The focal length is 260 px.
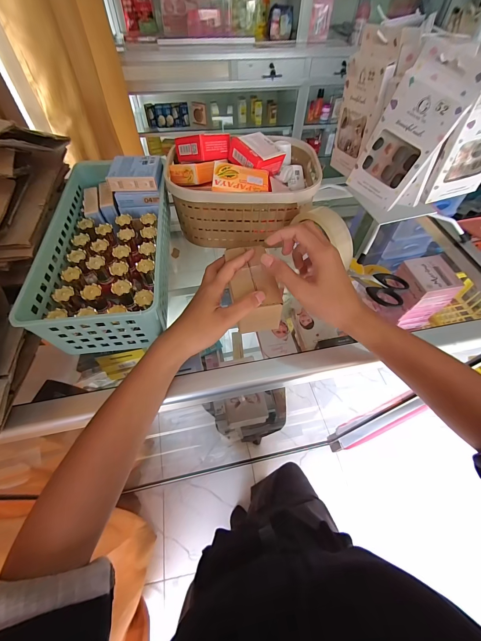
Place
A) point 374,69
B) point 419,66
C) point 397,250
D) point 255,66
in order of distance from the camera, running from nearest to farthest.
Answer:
point 419,66 → point 374,69 → point 397,250 → point 255,66

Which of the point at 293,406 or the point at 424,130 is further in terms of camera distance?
the point at 293,406

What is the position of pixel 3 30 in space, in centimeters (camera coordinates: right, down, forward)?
(-53.9, -65.8, 60.0)

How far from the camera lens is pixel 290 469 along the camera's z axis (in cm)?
77.9

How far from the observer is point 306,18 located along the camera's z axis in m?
1.26

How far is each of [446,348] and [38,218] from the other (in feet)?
2.69

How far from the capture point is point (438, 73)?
25.0 centimetres

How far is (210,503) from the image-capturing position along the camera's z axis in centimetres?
109.3

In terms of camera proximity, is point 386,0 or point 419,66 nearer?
point 419,66

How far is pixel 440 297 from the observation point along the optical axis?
0.47m

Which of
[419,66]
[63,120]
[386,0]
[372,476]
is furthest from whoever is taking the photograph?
[386,0]

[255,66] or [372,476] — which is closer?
[372,476]

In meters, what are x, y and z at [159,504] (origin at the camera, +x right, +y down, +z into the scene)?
(-0.337, 0.764, 1.099)

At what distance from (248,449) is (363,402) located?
55.6cm

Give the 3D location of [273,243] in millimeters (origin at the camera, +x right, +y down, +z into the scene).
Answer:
(38, -90, 308)

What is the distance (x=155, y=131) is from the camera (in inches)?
58.48

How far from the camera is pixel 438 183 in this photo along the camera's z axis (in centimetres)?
32.6

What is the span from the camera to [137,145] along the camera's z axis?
1.24 meters

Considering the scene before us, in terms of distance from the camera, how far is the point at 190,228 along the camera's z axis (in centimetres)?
39.1

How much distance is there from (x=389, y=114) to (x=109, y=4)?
178.8cm

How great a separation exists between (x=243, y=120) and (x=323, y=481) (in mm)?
1897

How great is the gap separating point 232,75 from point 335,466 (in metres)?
1.88

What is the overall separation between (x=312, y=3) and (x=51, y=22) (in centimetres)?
123.8
